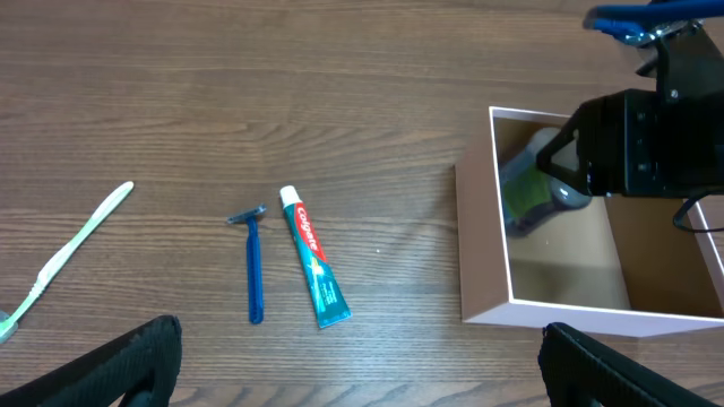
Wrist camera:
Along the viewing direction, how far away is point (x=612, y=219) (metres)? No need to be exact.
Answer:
0.42 m.
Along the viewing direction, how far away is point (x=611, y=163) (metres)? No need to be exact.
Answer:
0.24 m.
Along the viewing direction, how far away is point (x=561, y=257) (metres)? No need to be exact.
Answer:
0.40 m.
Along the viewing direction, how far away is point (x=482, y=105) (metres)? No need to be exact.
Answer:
0.49 m.
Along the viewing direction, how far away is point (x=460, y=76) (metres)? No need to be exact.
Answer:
0.51 m.
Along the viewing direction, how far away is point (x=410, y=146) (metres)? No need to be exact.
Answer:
0.45 m.
